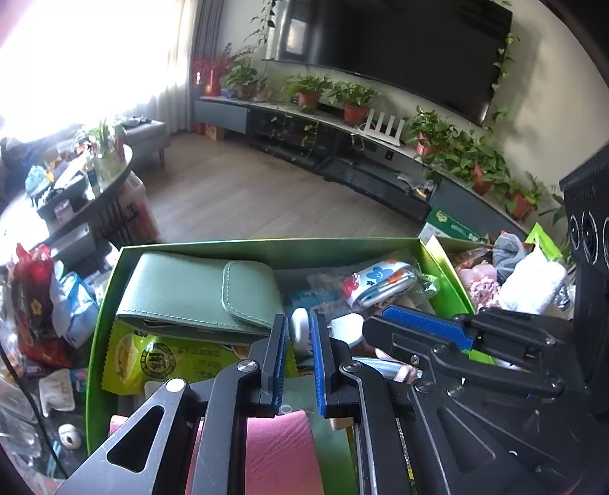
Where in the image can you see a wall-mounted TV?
[396, 49]

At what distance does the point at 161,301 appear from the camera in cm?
11.8

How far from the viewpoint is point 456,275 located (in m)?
0.192

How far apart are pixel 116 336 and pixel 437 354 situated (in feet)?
0.586

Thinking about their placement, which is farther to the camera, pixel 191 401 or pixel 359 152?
pixel 359 152

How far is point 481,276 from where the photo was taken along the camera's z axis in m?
0.196

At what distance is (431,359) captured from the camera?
8.3cm

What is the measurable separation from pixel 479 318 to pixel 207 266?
177 millimetres

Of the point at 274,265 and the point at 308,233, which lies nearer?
the point at 274,265

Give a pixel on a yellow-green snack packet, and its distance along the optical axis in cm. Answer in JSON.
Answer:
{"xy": [160, 358], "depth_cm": 11.1}

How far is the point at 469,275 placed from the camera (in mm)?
200

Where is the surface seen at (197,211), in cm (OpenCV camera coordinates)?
(-55.0, -25.9, 112.6)

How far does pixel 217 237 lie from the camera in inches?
40.08

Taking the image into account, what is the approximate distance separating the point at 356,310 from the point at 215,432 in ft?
0.463

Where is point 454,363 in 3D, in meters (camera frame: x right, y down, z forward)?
(0.060, 0.041, 0.072)

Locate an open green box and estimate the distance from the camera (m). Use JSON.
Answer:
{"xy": [266, 245], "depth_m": 0.177}

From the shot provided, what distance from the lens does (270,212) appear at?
119.5cm

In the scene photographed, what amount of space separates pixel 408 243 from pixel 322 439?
0.182 m

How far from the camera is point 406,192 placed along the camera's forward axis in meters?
1.252

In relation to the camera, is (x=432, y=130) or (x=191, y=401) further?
(x=432, y=130)

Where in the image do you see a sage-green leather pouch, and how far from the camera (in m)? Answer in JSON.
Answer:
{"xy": [197, 293], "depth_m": 0.134}
